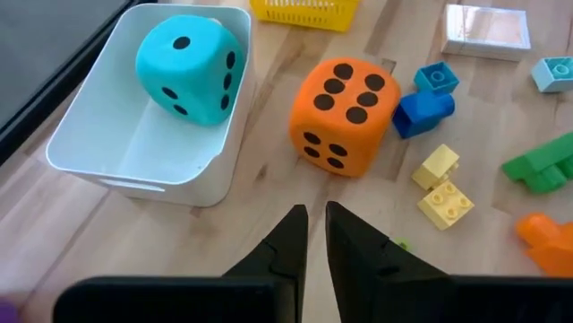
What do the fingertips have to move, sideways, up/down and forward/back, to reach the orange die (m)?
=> right 0.033 m, up 0.013 m, forward 0.127 m
